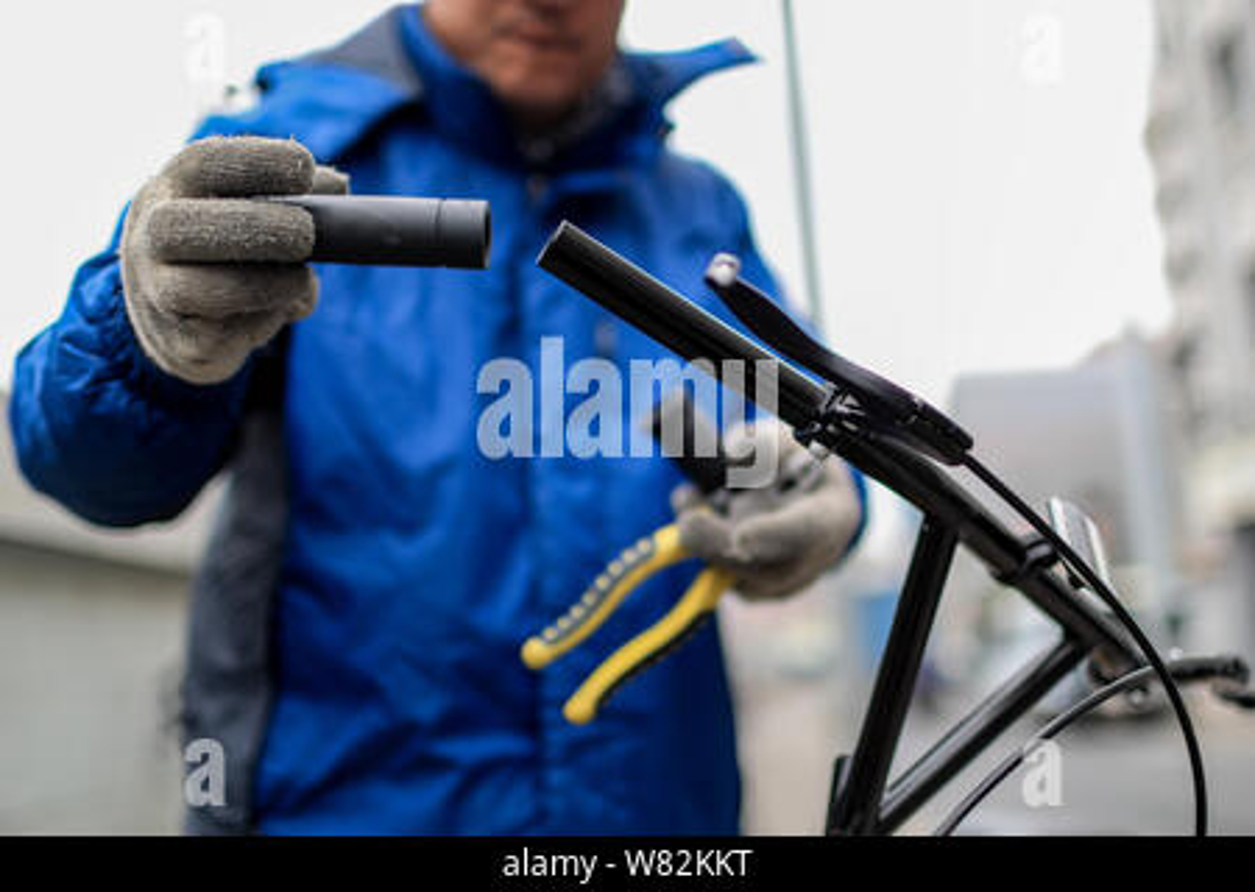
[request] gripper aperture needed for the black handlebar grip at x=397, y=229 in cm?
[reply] About 2.9 cm.
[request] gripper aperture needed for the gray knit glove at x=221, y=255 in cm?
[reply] About 11.8 cm.
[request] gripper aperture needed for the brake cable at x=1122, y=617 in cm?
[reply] About 0.5 cm.
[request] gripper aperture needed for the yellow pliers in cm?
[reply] About 6.0 cm.
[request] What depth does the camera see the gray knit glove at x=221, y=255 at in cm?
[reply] About 84.8 cm.
